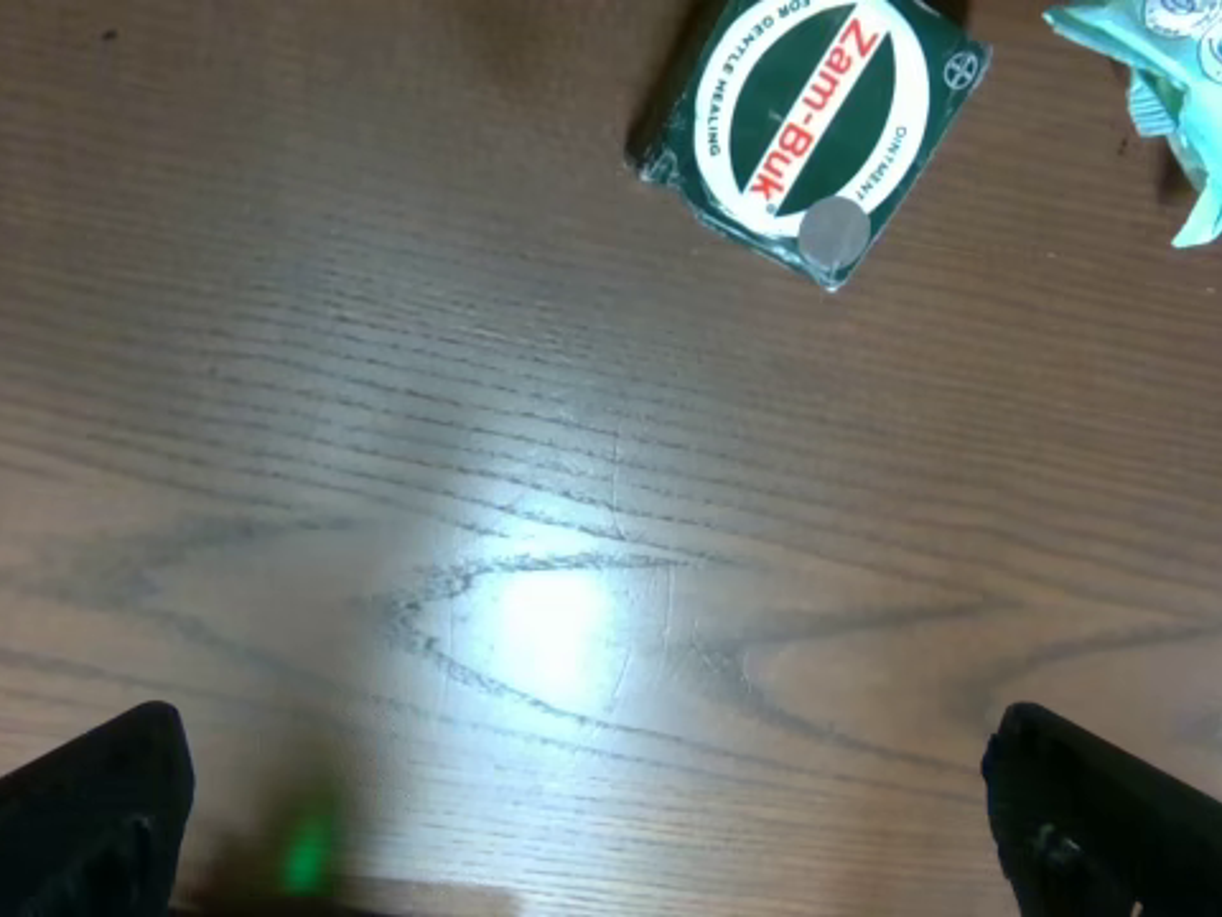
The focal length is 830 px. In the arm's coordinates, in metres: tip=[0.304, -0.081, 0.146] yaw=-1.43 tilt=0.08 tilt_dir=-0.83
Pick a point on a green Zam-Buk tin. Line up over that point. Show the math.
Green Zam-Buk tin: at (821, 90)
Where the gripper would land: (546, 357)
Gap right in the picture ≈ 0.062 m
Gap up in the picture ≈ 0.072 m
Picture right, in the arm's axes = (cos(yaw), sin(yaw)) = (cos(-1.43), sin(-1.43)) = (0.140, -0.990)
Picture up, in the arm's axes = (-sin(yaw), cos(yaw)) = (0.990, 0.140)
Move = gap right × picture right + gap up × picture up = 0.062 × (0.140, -0.990) + 0.072 × (0.990, 0.140) = (0.080, -0.051) m
Target = tip + move = (0.304, -0.081) + (0.080, -0.051) = (0.384, -0.132) m
Length of the move = √(0.080² + (-0.051)²) = 0.095 m
Lined up before the move (within 0.02 m)? 0.095 ≥ 0.02, so no
